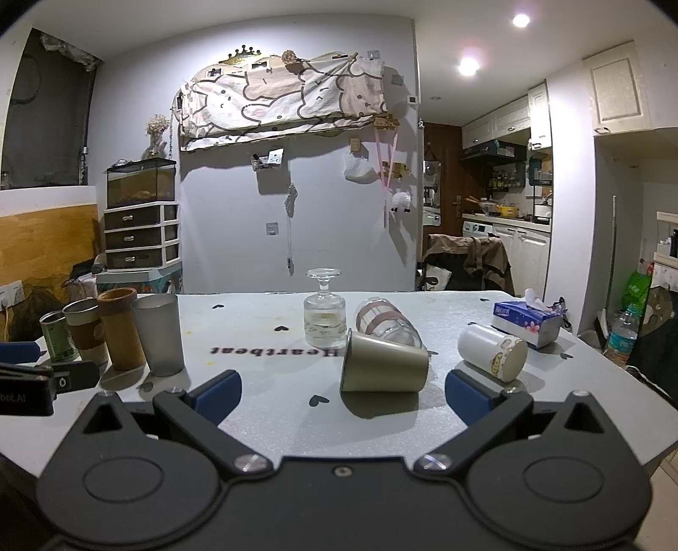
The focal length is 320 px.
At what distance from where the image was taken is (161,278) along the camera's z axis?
1.18 meters

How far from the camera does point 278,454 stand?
0.28 meters

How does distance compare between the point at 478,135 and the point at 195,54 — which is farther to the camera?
the point at 478,135

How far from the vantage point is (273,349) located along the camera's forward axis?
1.685 feet

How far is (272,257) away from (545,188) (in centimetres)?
227.5

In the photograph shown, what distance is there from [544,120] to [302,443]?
2351mm

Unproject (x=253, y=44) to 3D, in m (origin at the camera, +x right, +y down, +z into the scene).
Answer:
(-0.441, -1.190, 1.101)

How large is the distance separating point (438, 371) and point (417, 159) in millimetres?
1126

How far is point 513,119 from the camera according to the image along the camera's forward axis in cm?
206.0

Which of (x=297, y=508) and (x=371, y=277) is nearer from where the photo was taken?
(x=297, y=508)

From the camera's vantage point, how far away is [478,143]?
2812 mm

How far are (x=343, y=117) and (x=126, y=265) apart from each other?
1.15 m

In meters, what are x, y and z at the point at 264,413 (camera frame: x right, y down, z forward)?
(-0.096, 0.140, 0.345)

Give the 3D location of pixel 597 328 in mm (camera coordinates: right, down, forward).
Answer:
(1507, 201, 1439)

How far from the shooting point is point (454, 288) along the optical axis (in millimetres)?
1394

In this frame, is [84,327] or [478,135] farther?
[478,135]

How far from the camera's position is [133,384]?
371mm

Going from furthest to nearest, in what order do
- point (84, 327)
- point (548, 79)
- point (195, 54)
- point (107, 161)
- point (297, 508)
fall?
1. point (548, 79)
2. point (107, 161)
3. point (195, 54)
4. point (84, 327)
5. point (297, 508)

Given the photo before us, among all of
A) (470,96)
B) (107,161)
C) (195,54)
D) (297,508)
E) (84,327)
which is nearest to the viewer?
(297,508)

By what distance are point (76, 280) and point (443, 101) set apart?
3.00 m

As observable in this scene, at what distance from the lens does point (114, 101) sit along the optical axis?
1116mm

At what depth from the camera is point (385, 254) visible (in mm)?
1409

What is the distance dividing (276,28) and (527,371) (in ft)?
5.48
